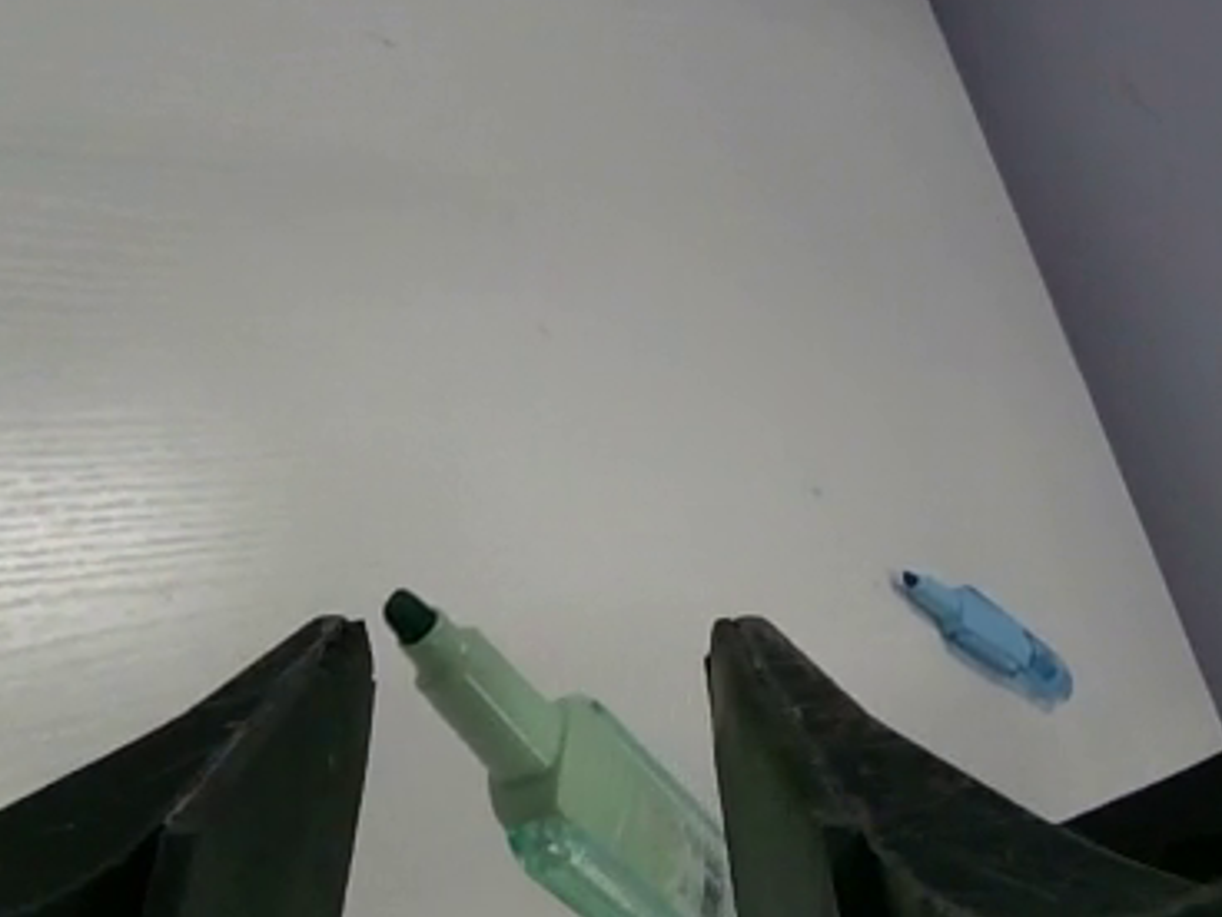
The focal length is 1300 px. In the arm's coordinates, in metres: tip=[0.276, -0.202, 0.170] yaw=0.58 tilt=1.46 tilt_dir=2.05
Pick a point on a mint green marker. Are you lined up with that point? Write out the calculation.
Mint green marker: at (602, 825)
Spot straight below the gripper: (430, 691)
Gap right in the picture ≈ 0.028 m
Gap up in the picture ≈ -0.012 m
Picture right, in the arm's axes = (cos(yaw), sin(yaw)) = (cos(0.58), sin(0.58)) = (0.836, 0.548)
Picture up, in the arm's axes = (-sin(yaw), cos(yaw)) = (-0.548, 0.836)
Move = gap right * picture right + gap up * picture up = 0.028 * (0.836, 0.548) + (-0.012) * (-0.548, 0.836) = (0.030, 0.005) m
Target = tip + move = (0.276, -0.202) + (0.030, 0.005) = (0.306, -0.197) m
Length of the move = sqrt(0.030^2 + 0.005^2) = 0.030 m
Lined up (within 0.02 m)? 0.030 >= 0.02, so no
